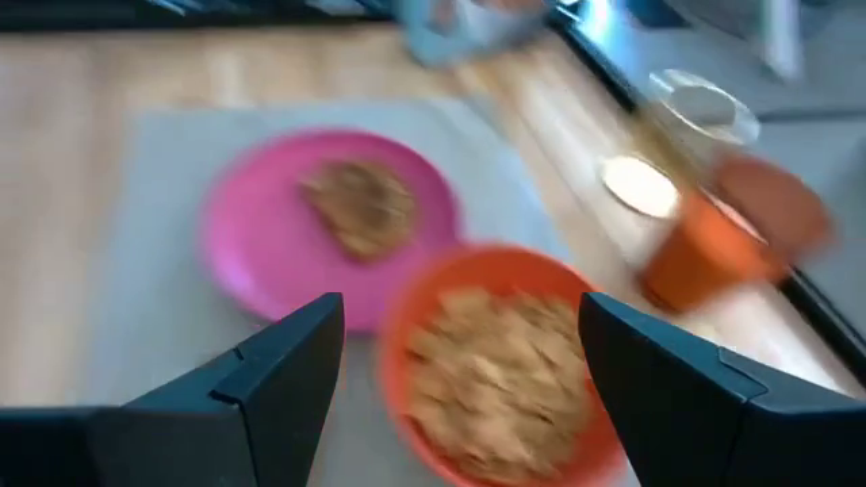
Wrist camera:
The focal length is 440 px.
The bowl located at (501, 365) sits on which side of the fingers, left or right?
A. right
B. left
A
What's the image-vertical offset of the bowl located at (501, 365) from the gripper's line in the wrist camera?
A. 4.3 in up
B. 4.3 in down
B
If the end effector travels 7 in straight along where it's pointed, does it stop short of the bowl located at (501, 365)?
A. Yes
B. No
B
